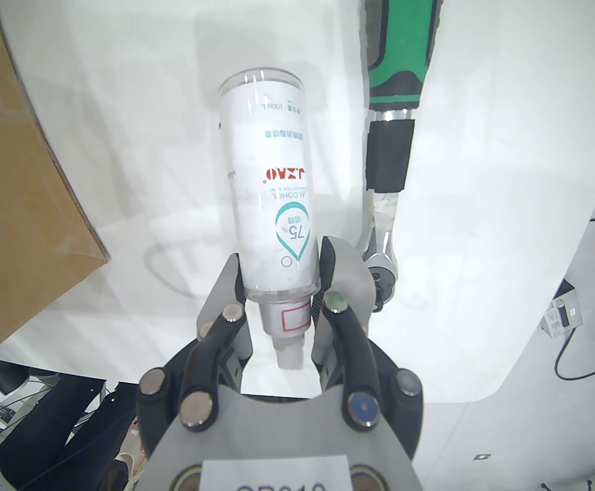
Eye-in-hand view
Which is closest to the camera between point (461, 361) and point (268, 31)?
point (268, 31)

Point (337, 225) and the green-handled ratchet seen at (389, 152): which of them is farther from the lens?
point (337, 225)

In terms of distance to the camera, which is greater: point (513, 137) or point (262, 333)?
point (262, 333)

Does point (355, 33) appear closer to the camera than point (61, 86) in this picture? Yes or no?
yes

